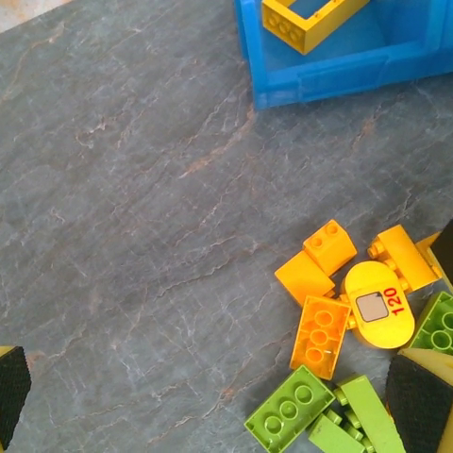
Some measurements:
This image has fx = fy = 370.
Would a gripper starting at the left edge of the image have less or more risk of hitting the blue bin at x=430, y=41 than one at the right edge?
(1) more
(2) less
2

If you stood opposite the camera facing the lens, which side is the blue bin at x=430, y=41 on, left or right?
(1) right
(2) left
2

